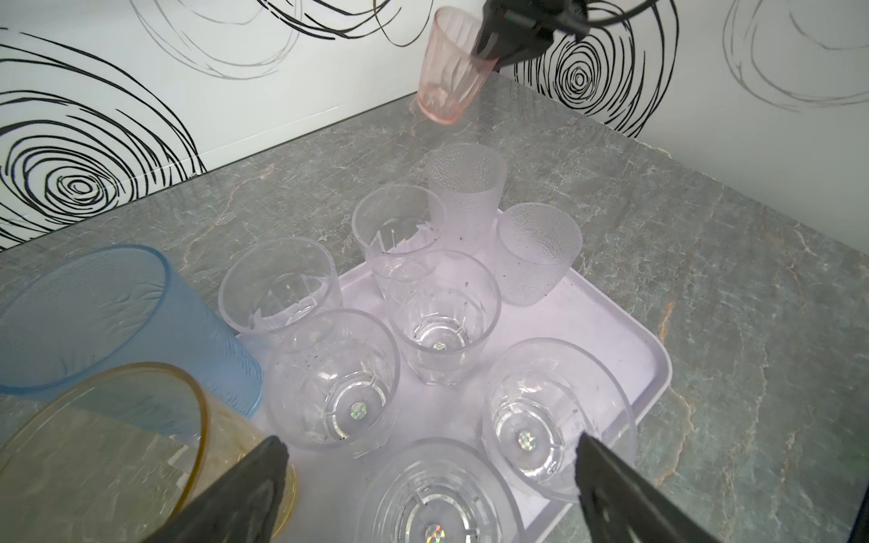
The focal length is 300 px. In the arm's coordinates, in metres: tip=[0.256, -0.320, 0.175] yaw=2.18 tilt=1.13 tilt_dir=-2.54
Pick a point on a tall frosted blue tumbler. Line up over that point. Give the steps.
Tall frosted blue tumbler: pixel (113, 310)
Spot straight below the gripper: (429, 494)
Error right in the picture ≈ -0.200 m
Error up in the picture ≈ 0.084 m
Picture right, in the arm's axes = (cos(yaw), sin(yaw)) = (cos(2.18), sin(2.18)) = (-0.572, 0.820)
Picture up, in the arm's axes = (-sin(yaw), cos(yaw)) = (-0.820, -0.572)
Move = error right × picture right + error up × picture up = -0.200 × (-0.572, 0.820) + 0.084 × (-0.820, -0.572) = (0.046, -0.212) m
New position = tip + move = (0.256, -0.320) + (0.046, -0.212) = (0.302, -0.532) m
Distance to move = √(0.046² + (-0.212)²) = 0.217 m
Lined up already (within 0.02 m)? 0.217 ≥ 0.02, so no
